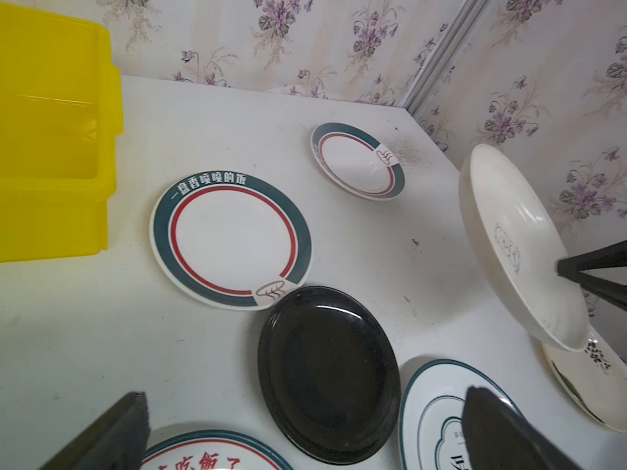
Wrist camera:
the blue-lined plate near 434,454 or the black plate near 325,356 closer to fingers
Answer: The black plate
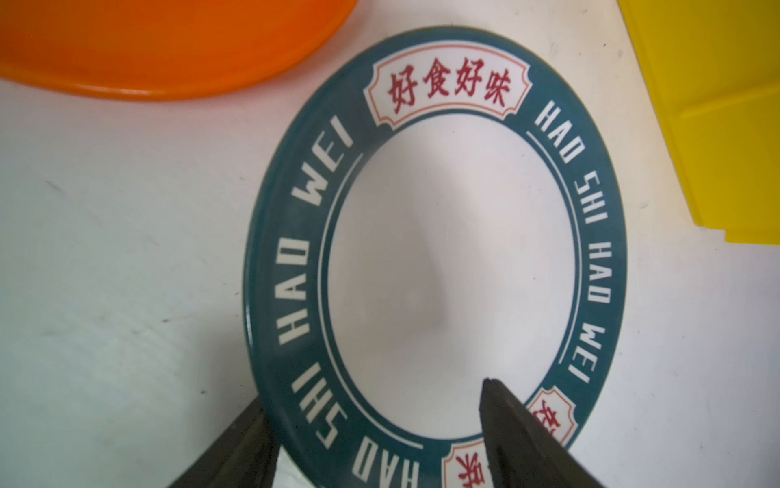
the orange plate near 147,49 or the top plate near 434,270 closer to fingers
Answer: The top plate
